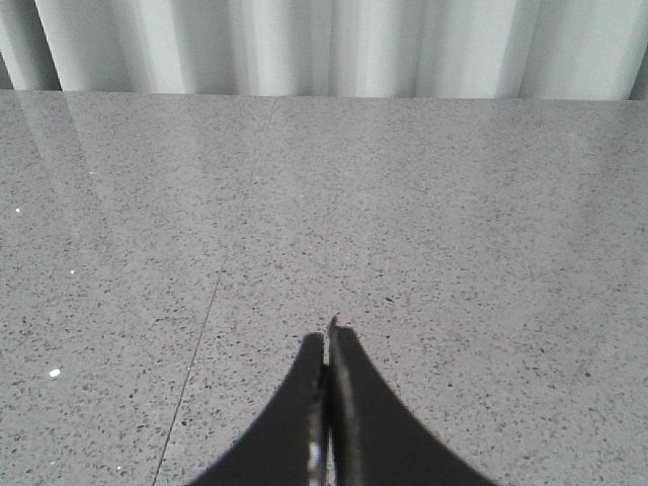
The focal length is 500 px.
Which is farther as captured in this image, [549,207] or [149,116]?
[149,116]

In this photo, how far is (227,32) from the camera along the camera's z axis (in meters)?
0.621

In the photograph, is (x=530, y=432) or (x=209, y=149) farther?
(x=209, y=149)

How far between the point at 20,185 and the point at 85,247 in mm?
130

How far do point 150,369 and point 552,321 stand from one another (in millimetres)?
256

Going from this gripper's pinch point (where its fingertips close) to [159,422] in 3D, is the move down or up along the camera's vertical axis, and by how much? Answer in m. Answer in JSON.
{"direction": "down", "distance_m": 0.072}

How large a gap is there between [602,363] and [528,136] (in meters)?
0.306

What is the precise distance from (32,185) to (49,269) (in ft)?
0.439

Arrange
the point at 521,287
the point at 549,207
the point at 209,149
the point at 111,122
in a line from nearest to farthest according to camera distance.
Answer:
the point at 521,287 < the point at 549,207 < the point at 209,149 < the point at 111,122

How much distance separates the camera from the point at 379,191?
0.455 metres

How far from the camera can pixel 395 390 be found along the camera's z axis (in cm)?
28.7

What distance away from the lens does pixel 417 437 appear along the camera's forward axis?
0.072 m

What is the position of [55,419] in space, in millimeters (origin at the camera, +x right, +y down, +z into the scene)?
(-144, 102, 274)

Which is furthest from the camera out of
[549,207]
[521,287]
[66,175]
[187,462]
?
[66,175]

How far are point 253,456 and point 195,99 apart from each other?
608mm

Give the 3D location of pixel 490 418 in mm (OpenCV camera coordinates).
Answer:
(92, 102, 273)

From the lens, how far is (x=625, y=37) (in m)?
0.574

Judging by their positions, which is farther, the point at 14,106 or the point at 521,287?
the point at 14,106

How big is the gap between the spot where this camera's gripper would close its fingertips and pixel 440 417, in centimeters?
18.2

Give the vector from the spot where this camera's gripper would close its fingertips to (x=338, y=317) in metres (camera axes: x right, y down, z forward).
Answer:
(0.009, 0.025, 0.215)

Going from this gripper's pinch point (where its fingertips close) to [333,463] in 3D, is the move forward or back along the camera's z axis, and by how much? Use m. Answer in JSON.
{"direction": "back", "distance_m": 0.020}

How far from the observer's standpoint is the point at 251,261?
0.377m

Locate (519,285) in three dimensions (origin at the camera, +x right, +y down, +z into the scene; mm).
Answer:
(141, 38, 356)

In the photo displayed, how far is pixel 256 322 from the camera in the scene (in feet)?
1.078

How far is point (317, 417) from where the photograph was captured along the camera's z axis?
80mm

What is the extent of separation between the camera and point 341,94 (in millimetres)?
645

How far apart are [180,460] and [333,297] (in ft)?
0.459
